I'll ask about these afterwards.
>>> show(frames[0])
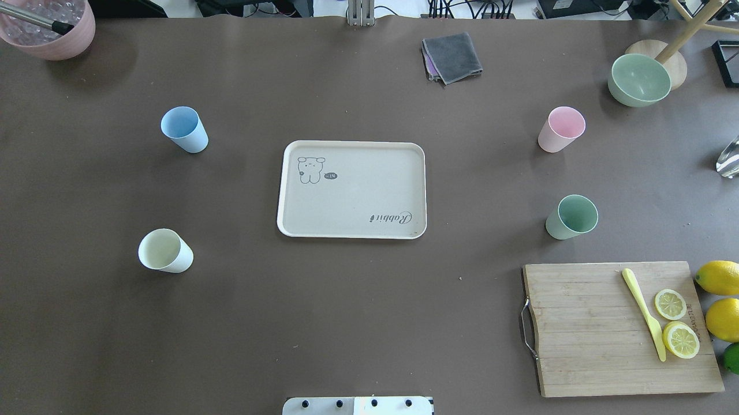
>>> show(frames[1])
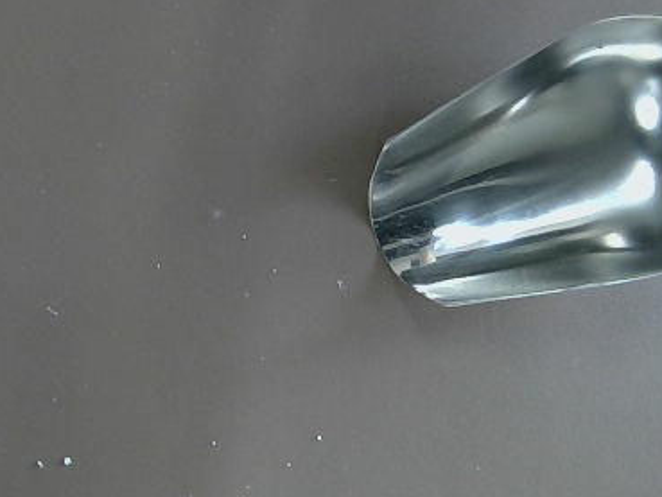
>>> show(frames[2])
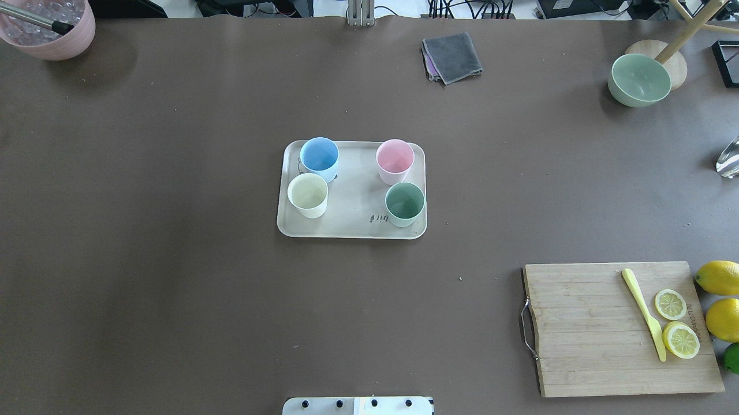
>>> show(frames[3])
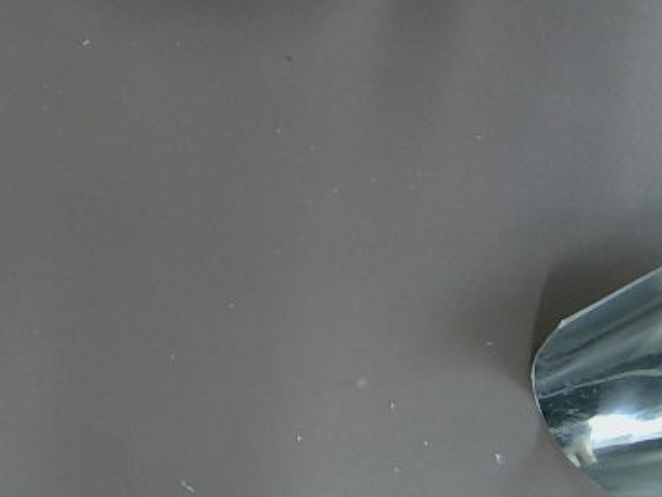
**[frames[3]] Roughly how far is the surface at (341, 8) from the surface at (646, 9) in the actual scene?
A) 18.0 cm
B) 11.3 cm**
B) 11.3 cm

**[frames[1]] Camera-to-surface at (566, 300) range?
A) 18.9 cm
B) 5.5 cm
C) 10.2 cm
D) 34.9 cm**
D) 34.9 cm

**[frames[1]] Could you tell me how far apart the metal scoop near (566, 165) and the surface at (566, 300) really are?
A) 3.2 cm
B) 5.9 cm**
B) 5.9 cm

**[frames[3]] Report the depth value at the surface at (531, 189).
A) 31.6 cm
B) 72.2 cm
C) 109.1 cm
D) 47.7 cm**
A) 31.6 cm

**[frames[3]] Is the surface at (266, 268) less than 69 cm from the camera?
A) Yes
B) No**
A) Yes

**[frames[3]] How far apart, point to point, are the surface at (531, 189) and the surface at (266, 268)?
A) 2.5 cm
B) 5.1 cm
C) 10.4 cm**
C) 10.4 cm

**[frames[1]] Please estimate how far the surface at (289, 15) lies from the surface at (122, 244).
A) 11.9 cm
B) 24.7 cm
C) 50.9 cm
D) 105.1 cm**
A) 11.9 cm

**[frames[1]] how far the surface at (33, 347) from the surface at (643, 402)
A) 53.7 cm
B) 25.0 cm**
B) 25.0 cm

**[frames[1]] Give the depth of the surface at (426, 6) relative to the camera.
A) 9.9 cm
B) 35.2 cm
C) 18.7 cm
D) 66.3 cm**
B) 35.2 cm

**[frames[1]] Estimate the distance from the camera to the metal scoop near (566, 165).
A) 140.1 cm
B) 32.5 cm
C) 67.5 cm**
B) 32.5 cm

